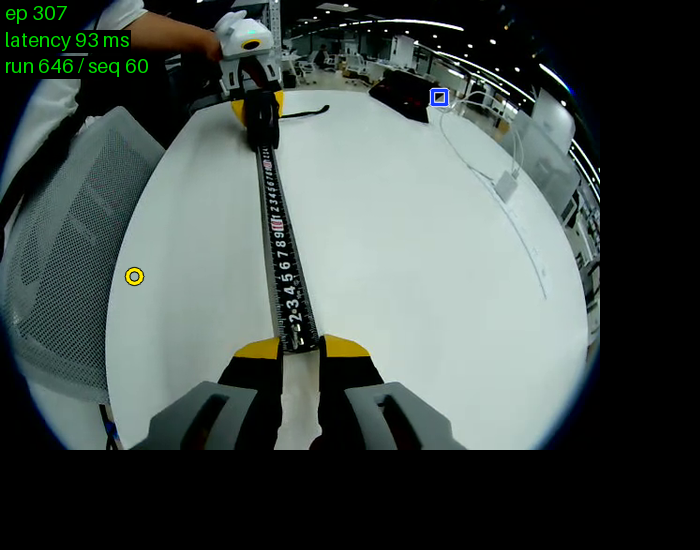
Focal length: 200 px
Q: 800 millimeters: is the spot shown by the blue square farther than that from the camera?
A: no
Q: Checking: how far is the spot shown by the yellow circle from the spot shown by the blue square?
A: about 675 millimeters
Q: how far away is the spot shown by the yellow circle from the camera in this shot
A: about 150 millimeters
